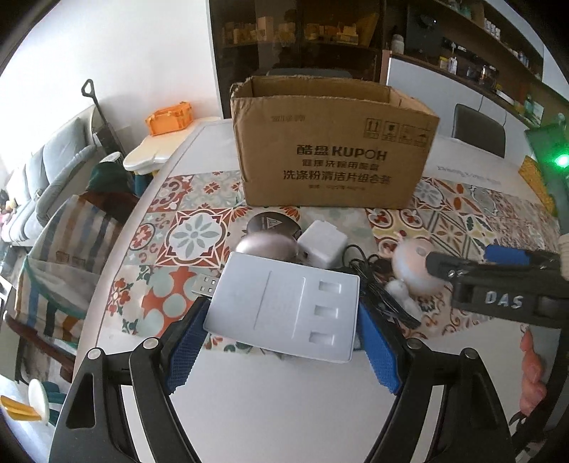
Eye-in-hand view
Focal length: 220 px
Input: Is the distance from the camera to the spot at (363, 197) greater than the distance to the flat white USB hub seen at (285, 308)? Format: JSON
Output: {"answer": true}
Input: Which of these is closer to the viewer: the open cardboard box seen at (331, 150) or the worktop seen at (285, 410)? Format: JSON
Output: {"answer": "worktop"}
Input: What distance separates the spot at (223, 243) from the camera (meters)? Format: JSON
Output: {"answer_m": 0.254}
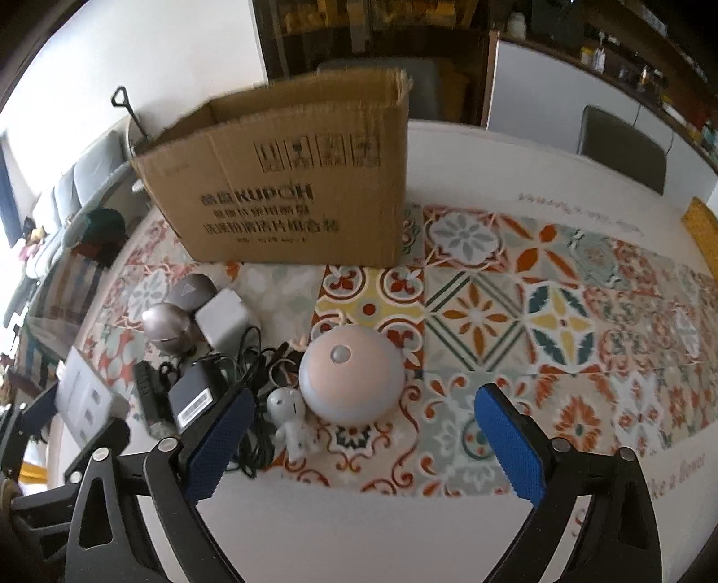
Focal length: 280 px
Input: Is the distance from the camera to the spot at (576, 152) greater than the distance to the spot at (212, 502)? Format: JSON
Output: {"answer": true}
Input: Which of these is closer to the viewer: the round pink speaker seen at (352, 375) or the spot at (286, 267)? Format: JSON
Output: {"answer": "round pink speaker seen at (352, 375)"}
Input: What distance separates the spot at (575, 222) from the camera (meters)? Format: JSON
Output: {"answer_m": 0.278}
